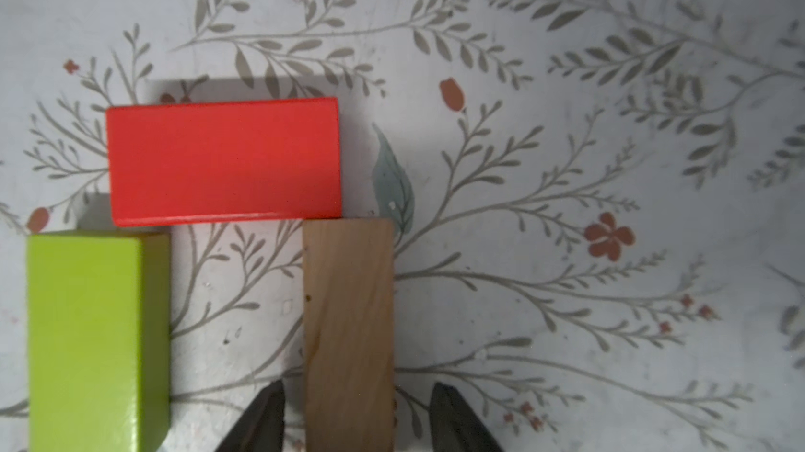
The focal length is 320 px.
The red block at pixel [224, 162], as compared with the lime green block at pixel [89, 351], is found further to the right in the image.
The red block at pixel [224, 162] is the target; the vertical direction the lime green block at pixel [89, 351] needs to travel in the image is up.
Horizontally in the image, the tan wooden block at pixel [349, 361] is, relative to the red block at pixel [224, 162], to the right.
best vertical move in the frame to get closer to the tan wooden block at pixel [349, 361]: up
